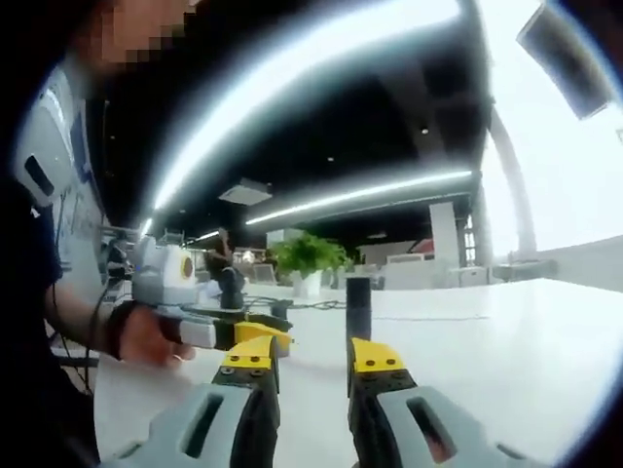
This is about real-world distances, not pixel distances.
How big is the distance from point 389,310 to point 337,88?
2.231 m

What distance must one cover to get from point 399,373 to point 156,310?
8.19 inches

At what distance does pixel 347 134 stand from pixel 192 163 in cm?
256.9

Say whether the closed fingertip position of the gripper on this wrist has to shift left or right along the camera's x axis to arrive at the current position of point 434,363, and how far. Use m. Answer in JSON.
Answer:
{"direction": "right", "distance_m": 0.139}

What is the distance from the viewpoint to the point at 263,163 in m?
3.184

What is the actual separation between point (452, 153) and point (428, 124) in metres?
0.929

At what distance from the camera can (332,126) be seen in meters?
2.432

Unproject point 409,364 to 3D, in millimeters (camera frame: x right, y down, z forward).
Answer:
(117, 163, 221)

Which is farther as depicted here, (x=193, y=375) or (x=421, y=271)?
(x=421, y=271)

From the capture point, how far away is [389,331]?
38.5cm

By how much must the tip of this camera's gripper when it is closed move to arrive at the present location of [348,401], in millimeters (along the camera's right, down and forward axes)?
(15, 100, 28)

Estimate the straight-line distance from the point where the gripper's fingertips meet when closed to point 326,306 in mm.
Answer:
598

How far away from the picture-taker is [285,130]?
247.1cm

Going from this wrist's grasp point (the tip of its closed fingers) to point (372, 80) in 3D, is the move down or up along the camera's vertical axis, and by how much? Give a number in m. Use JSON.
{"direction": "up", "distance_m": 1.758}

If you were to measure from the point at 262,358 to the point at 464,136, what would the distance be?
351.7 centimetres

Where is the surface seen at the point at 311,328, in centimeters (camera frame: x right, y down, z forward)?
(-2.3, 19.5, 43.6)

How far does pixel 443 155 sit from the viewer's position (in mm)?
2846

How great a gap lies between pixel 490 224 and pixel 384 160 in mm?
2343

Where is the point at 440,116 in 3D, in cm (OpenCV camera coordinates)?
(156.2, -163.1, 201.0)

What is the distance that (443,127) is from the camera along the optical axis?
219.4 cm

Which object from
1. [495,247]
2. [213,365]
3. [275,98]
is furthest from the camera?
[495,247]

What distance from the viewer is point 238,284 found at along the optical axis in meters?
0.633

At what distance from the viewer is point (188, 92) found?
4.921 ft

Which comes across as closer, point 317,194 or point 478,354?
point 478,354

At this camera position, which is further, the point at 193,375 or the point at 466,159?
the point at 466,159

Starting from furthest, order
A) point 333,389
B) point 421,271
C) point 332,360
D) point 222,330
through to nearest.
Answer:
1. point 421,271
2. point 332,360
3. point 333,389
4. point 222,330

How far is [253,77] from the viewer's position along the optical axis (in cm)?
153.7
